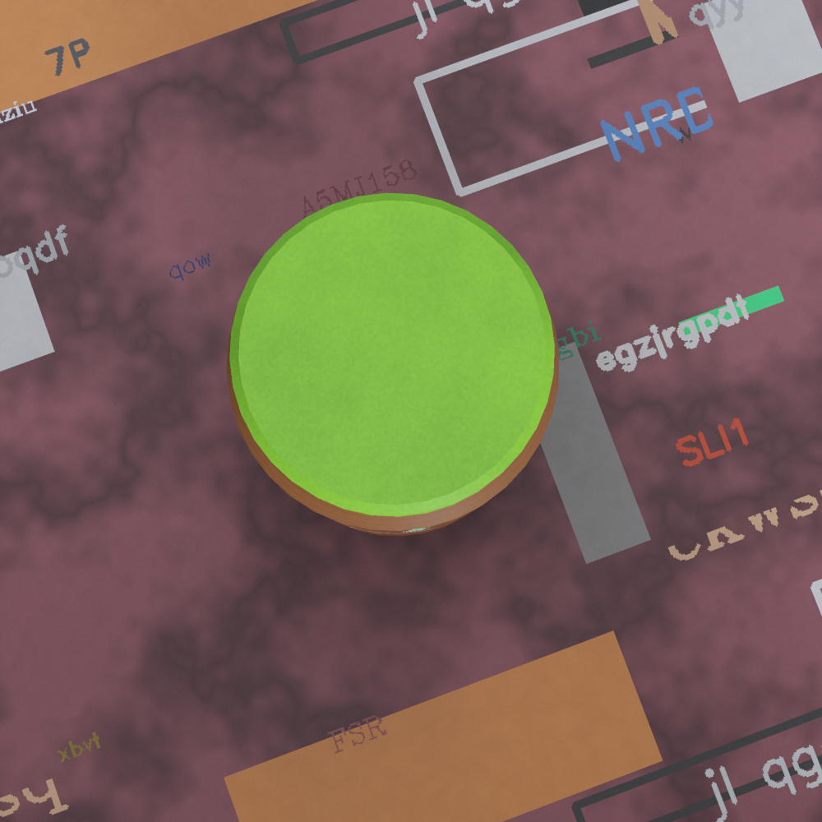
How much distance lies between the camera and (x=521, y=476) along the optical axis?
0.423m

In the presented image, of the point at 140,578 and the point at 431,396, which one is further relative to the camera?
the point at 140,578

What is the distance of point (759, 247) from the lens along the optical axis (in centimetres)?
42.9

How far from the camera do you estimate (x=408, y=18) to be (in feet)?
1.430

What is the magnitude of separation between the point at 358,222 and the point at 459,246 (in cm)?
2.1

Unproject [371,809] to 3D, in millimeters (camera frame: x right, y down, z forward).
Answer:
(-11, 112, 414)

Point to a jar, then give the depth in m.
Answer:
(392, 363), 0.293 m

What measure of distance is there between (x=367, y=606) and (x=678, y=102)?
0.173 meters

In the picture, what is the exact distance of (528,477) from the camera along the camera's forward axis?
0.423 m

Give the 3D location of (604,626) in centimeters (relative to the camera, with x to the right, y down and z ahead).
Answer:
(5.5, 6.1, 41.9)

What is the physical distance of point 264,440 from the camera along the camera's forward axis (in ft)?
0.958

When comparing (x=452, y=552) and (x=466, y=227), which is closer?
(x=466, y=227)

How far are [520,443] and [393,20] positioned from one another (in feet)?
0.622

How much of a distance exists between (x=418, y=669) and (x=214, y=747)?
6.2cm

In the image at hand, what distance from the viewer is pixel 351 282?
0.295 m

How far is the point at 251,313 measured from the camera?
29.4 centimetres

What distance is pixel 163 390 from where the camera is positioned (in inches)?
16.73

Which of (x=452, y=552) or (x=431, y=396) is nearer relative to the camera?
(x=431, y=396)
